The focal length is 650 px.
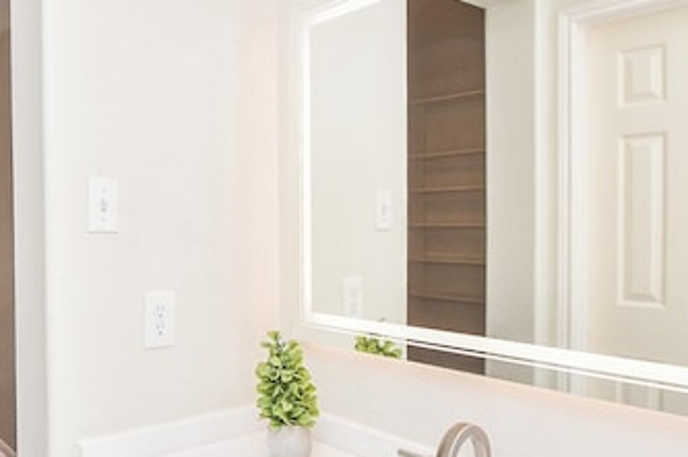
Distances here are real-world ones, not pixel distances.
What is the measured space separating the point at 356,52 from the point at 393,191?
34 centimetres

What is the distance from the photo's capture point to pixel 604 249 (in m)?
1.10

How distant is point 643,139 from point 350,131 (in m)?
0.65

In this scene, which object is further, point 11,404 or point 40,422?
point 11,404

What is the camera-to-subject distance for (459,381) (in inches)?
50.6

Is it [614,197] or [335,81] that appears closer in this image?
[614,197]

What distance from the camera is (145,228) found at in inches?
54.0

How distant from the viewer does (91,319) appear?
1.28 meters

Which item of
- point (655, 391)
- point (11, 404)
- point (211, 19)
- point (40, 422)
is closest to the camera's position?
point (655, 391)

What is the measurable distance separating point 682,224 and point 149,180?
3.21 feet

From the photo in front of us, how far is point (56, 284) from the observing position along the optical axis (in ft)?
4.00

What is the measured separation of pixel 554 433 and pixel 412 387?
304 millimetres

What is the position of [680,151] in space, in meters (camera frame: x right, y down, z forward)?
(0.47, -0.11, 1.03)

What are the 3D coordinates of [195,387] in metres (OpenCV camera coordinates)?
(-0.35, 0.37, 1.47)

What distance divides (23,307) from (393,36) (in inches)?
39.1

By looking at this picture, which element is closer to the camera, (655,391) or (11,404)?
(655,391)

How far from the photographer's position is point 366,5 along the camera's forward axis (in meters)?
1.47

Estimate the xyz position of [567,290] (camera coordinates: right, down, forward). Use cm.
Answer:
(36, 10, 114)

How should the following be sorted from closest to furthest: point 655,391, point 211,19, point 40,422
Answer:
point 655,391, point 40,422, point 211,19

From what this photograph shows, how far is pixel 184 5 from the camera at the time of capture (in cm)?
146

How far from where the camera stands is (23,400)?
1.32 meters

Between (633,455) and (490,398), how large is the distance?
0.24 meters

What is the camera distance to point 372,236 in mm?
1491
